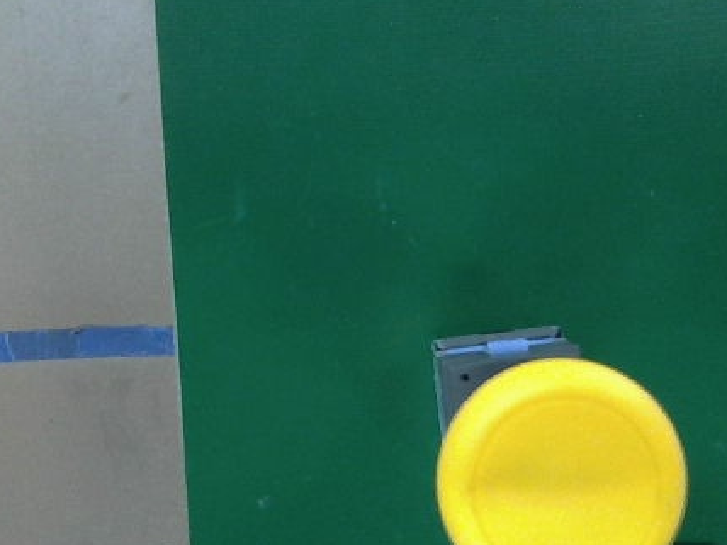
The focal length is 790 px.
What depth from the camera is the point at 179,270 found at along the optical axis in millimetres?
190

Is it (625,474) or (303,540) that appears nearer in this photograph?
(625,474)

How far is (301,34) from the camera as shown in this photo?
0.19 meters

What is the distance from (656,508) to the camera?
13.0cm

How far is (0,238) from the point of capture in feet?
0.87

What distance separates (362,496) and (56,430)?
0.13 metres

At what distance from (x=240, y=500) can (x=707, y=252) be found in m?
0.13

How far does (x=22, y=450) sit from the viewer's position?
0.27m

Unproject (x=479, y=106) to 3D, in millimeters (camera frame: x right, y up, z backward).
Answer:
(28, 40, -190)

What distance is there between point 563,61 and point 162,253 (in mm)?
144

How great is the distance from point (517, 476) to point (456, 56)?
104mm

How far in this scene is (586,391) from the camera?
13.1 centimetres

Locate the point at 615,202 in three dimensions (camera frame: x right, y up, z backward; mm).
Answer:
(61, 17, -190)

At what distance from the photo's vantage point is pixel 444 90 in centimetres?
19.0

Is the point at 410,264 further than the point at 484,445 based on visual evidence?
Yes

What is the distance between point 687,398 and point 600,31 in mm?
91

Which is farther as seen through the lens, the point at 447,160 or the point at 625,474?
the point at 447,160

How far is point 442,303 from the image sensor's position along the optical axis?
0.19 metres

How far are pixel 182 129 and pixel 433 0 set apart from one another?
6.8cm

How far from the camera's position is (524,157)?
0.19 m

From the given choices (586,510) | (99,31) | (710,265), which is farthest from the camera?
(99,31)

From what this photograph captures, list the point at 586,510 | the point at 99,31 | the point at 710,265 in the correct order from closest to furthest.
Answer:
1. the point at 586,510
2. the point at 710,265
3. the point at 99,31

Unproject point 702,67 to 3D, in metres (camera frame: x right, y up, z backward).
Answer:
(0.081, 0.049, -0.189)
